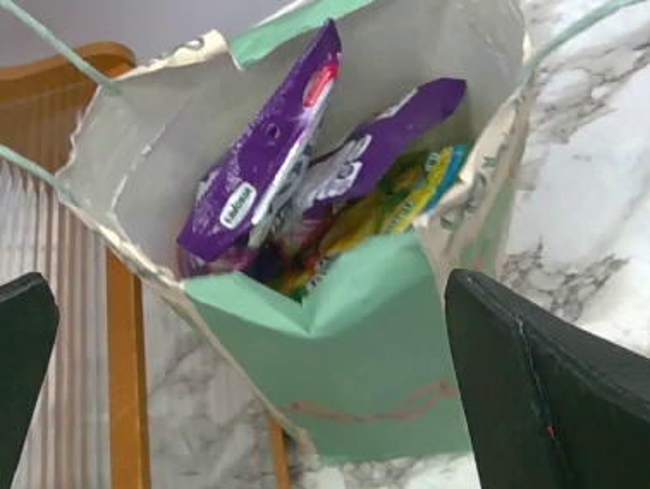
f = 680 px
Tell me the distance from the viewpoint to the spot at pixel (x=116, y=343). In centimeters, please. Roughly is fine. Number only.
37
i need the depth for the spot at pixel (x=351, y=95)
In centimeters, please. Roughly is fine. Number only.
41
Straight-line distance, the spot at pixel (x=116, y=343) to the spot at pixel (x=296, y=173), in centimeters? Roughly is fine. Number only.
14
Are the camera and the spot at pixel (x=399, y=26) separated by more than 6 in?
yes
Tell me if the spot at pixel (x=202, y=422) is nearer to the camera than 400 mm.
no
